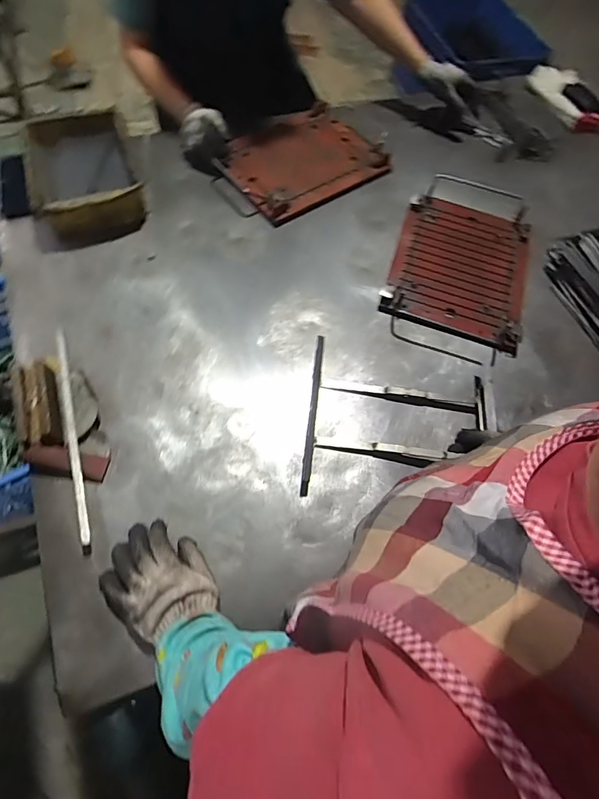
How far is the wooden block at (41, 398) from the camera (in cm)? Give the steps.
Opposite edges: (37, 360), (44, 445)
Actual size ≈ 12.1 cm
Size in the image = √((44 - 37)² + (445 - 360)²) = 85 px
Focal length ≈ 460 px
Depth = focal length · actual size / size in the image = 460 · 12.1 / 85 = 65.5 cm
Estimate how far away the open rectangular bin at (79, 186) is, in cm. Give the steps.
Opposite edges: (85, 112), (85, 246)
Actual size ≈ 24.9 cm
Size in the image = 246 - 112 = 134 px
Depth = focal length · actual size / size in the image = 460 · 24.9 / 134 = 85.5 cm
